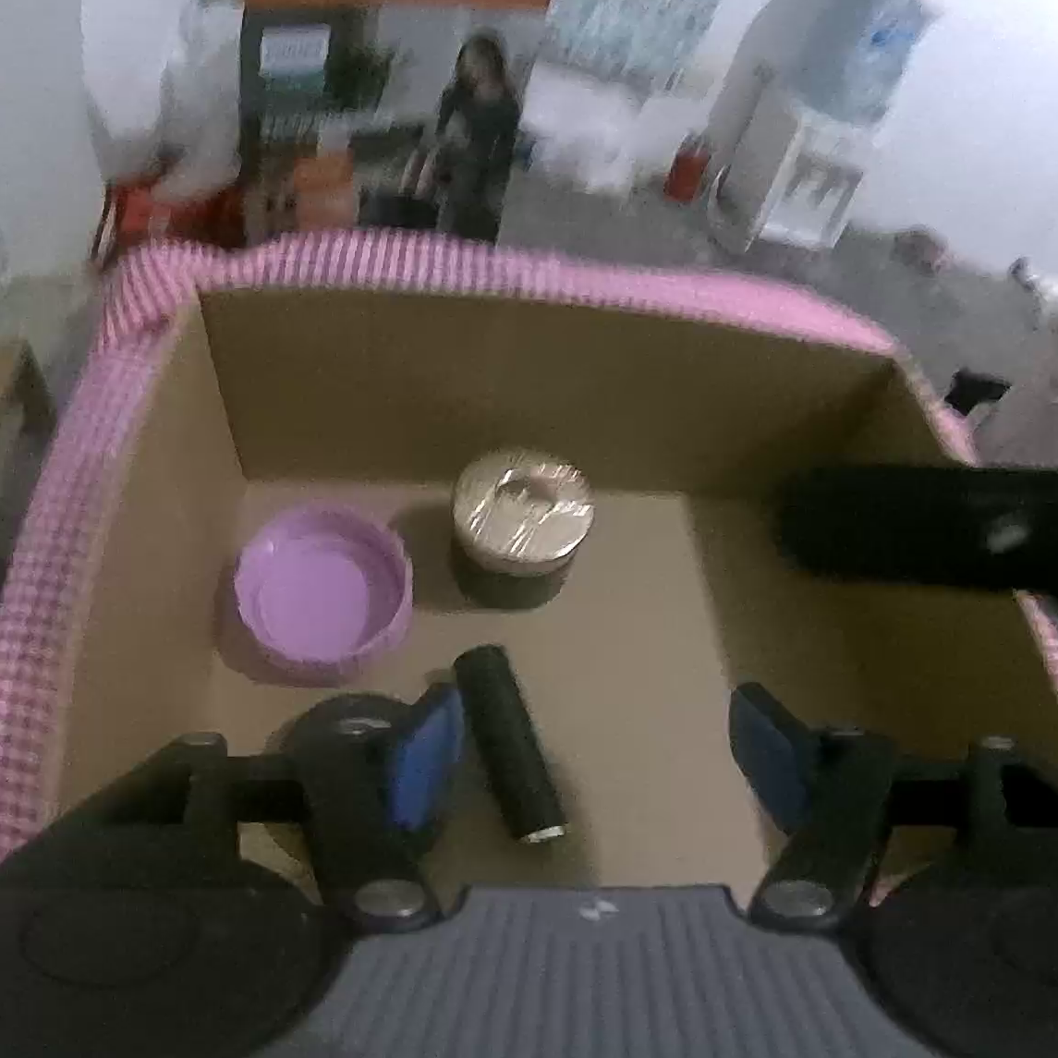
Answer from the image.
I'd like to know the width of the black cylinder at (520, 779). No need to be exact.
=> 0.02 m
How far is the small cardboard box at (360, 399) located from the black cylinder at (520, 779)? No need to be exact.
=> 0.17 m
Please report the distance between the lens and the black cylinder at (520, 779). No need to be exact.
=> 0.24 m
